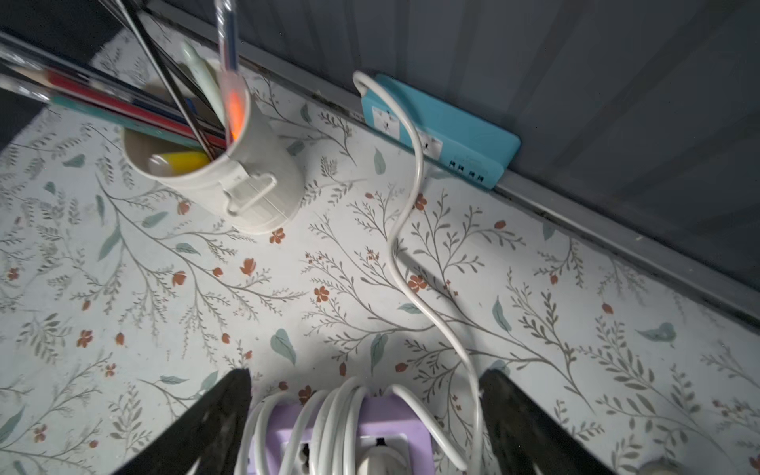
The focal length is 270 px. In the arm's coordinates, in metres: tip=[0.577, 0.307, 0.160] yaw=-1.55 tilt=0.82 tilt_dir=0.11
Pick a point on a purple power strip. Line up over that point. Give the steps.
Purple power strip: pixel (386, 416)
Spot straight below the gripper: (385, 358)
Gap right in the image ≈ 0.002 m
Gap up in the image ≈ -0.029 m
Image right, in the arm's axes = (cos(yaw), sin(yaw)) = (cos(-1.55), sin(-1.55)) = (0.021, -1.000)
Image up, in the arm's axes = (-sin(yaw), cos(yaw)) = (1.000, 0.021)
Move = gap right × image right + gap up × image up = 0.002 × (0.021, -1.000) + (-0.029) × (1.000, 0.021) = (-0.029, -0.003) m
Target = tip + move = (0.577, 0.307) + (-0.029, -0.003) = (0.548, 0.304) m
Length of the move = √((-0.029)² + (-0.003)²) = 0.029 m
Lined up to begin with (within 0.02 m)? 0.029 ≥ 0.02, so no
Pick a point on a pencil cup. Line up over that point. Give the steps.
Pencil cup: pixel (246, 187)
Spot straight below the gripper: (385, 358)
Gap right in the image ≈ -0.095 m
Gap up in the image ≈ 0.110 m
Image right, in the arm's axes = (cos(yaw), sin(yaw)) = (cos(-1.55), sin(-1.55)) = (0.021, -1.000)
Image up, in the arm's axes = (-sin(yaw), cos(yaw)) = (1.000, 0.021)
Move = gap right × image right + gap up × image up = -0.095 × (0.021, -1.000) + 0.110 × (1.000, 0.021) = (0.108, 0.097) m
Target = tip + move = (0.577, 0.307) + (0.108, 0.097) = (0.685, 0.404) m
Length of the move = √(0.108² + 0.097²) = 0.145 m
Lined up to begin with (within 0.02 m)? 0.145 ≥ 0.02, so no
